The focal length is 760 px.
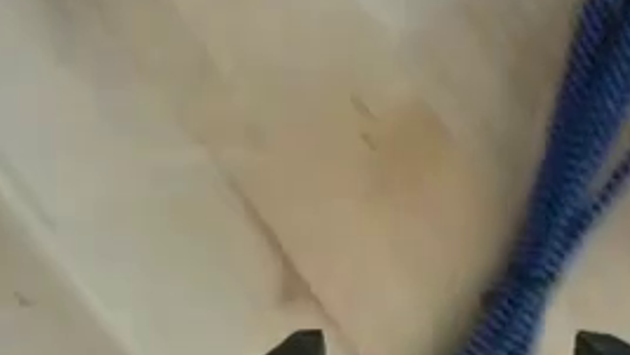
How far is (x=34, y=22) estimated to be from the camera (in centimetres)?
17.1

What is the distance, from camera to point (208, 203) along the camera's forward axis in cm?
16.9

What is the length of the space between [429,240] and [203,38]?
63 mm

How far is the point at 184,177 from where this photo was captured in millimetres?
169

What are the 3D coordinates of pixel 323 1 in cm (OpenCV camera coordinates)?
(0.2, -3.5, 15.8)

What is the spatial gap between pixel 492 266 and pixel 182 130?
7.2 centimetres

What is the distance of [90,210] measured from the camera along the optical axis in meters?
0.175

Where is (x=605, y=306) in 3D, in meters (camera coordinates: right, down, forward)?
(0.061, 0.027, 0.156)

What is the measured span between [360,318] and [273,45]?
61mm

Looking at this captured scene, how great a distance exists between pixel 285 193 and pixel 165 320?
0.134 ft

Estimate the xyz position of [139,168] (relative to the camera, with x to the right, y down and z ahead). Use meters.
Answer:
(-0.037, -0.002, 0.171)

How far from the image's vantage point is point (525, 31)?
5.95 inches

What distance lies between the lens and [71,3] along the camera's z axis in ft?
0.553

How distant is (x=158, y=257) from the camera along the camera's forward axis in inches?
6.82

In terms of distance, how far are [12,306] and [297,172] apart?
2.94 inches

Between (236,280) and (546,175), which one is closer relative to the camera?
(546,175)

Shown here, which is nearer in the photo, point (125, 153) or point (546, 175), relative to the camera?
point (546, 175)

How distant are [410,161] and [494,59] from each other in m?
0.026

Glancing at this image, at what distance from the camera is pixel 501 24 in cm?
15.2

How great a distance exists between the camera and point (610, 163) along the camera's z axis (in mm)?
150
